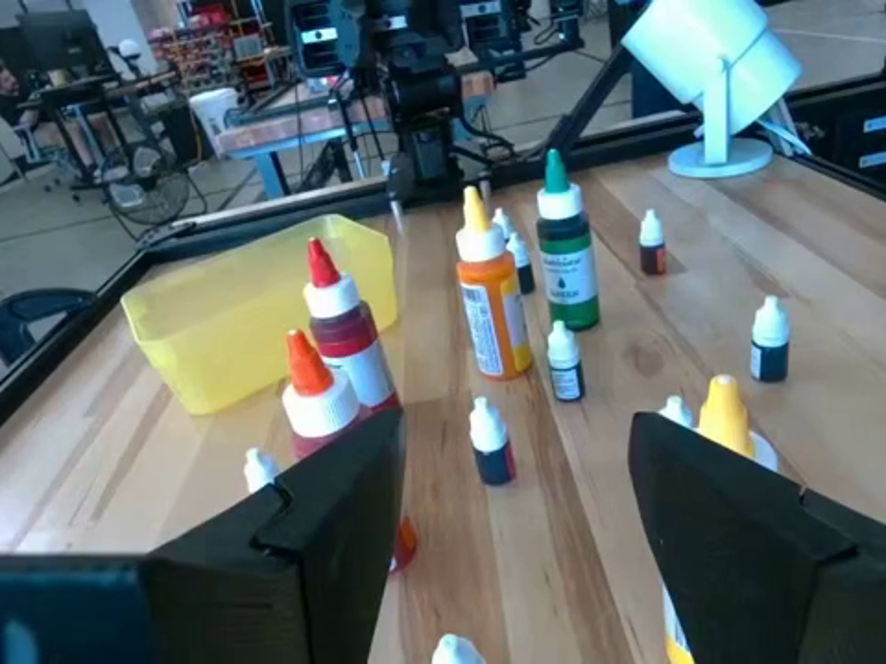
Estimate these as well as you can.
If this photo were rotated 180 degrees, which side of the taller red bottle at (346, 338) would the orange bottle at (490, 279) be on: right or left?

left

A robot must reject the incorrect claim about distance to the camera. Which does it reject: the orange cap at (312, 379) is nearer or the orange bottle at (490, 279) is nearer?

the orange bottle is nearer

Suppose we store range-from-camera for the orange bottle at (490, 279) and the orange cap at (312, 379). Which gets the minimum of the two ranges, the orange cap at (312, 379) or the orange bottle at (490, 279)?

the orange cap

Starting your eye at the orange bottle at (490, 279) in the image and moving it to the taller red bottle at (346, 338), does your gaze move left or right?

left

